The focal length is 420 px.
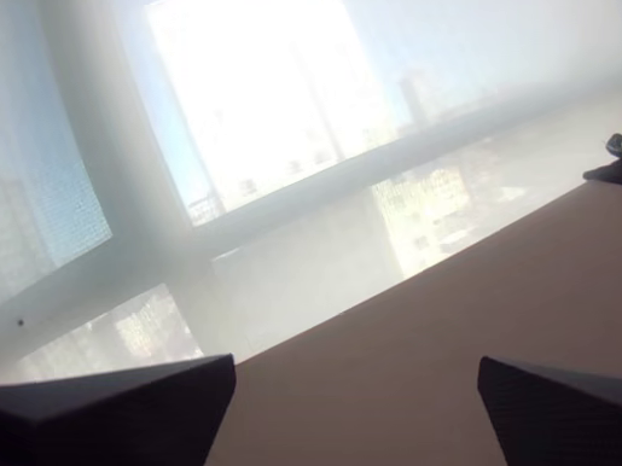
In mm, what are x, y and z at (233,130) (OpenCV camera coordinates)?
(-127, -166, 656)

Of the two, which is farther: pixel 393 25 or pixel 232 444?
pixel 393 25

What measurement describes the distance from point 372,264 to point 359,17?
1.458 feet

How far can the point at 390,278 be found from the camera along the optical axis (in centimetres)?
72.3

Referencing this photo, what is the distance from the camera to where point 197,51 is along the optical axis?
0.627 meters

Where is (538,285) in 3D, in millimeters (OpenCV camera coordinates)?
(242, 54, 397)

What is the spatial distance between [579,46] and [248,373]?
98.2 cm

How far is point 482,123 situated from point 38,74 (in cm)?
82.2

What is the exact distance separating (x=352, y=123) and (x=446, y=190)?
211 millimetres

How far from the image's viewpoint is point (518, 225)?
59.4 cm

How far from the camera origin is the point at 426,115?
712 millimetres

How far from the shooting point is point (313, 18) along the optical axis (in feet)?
2.152

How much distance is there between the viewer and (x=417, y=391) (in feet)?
1.069

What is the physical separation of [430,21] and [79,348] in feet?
2.860

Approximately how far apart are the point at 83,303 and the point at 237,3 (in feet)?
1.864

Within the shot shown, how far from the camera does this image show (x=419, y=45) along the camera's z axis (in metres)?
0.696

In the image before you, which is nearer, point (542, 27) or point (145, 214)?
point (145, 214)

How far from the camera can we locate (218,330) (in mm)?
680

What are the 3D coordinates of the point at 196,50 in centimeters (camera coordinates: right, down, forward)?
(-19.4, -30.3, 62.6)

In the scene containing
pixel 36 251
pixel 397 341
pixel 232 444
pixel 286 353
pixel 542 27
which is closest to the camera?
pixel 232 444

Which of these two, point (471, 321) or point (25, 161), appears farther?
point (25, 161)

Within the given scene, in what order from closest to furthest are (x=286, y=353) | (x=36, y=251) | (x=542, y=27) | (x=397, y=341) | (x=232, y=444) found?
(x=232, y=444) < (x=397, y=341) < (x=286, y=353) < (x=36, y=251) < (x=542, y=27)

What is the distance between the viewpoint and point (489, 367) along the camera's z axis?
0.096 m
